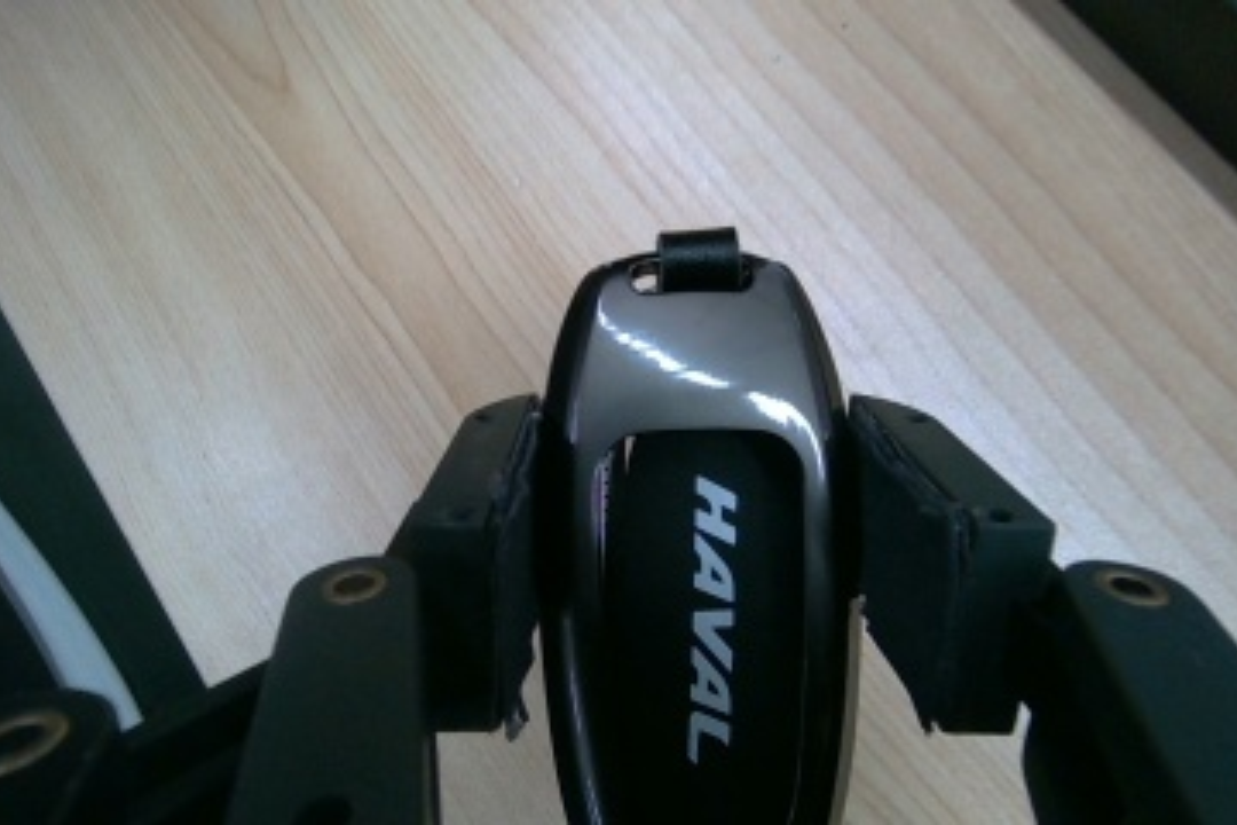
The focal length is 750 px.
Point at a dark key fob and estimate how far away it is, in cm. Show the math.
Pixel: (695, 562)
Edges: (542, 534), (838, 523)
Size in the image = √((838 - 542)² + (534 - 523)²) = 296 px
True size ≈ 3.4 cm
Distance = focal length · true size / size in the image = 750 · 3.4 / 296 = 8.6 cm
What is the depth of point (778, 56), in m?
0.187
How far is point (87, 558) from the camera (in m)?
0.195
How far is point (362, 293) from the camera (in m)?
0.192
